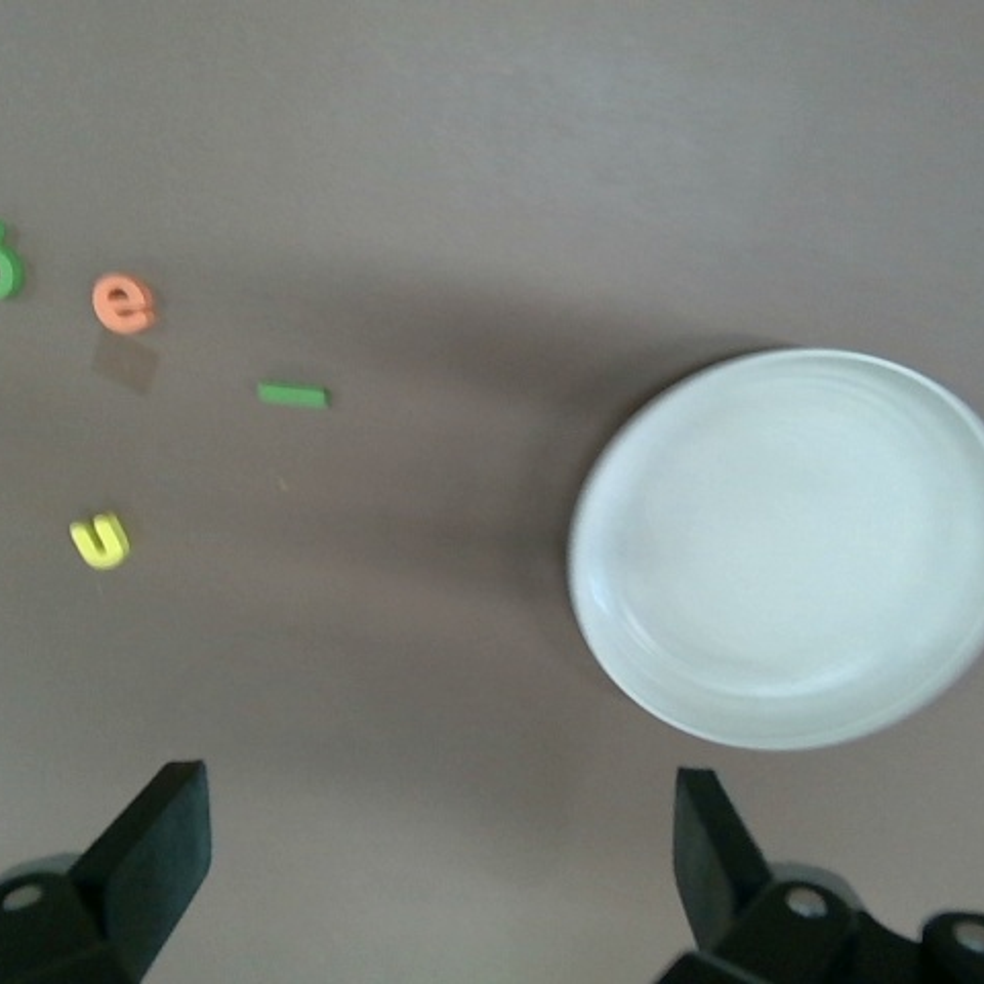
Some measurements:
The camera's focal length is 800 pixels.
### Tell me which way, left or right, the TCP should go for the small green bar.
Left

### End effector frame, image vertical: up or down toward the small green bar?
Up

